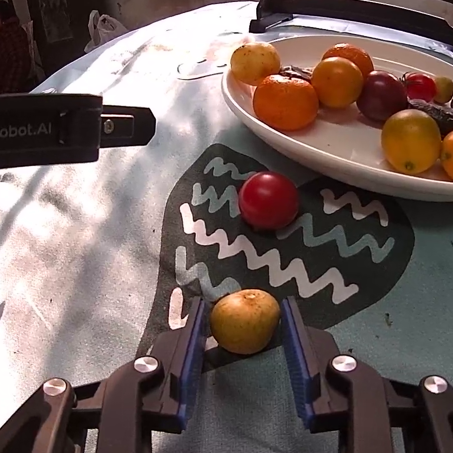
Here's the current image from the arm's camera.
I'm trying to figure out the layout here. Is the yellow-green citrus fruit at <246, 321> on the left or the right of the white oval plate at <330, 142> in the photo? -> left
Is the red tomato at <268, 200> too wide for a 1.6 cm grip? -> yes
With respect to the white oval plate at <330, 142>, where is the yellow-green citrus fruit at <246, 321> in depth from the camera: closer or farther? -> closer
In the camera's frame, what displacement brings the white oval plate at <330, 142> to where the red tomato at <268, 200> is? Give left/right, up/down and forward/back. -> 4.6 cm to the left / 4.4 cm down / 4.6 cm back
quick one: in the image, would the yellow-green citrus fruit at <246, 321> go down or up to get to the white oval plate at <330, 142>? -> up
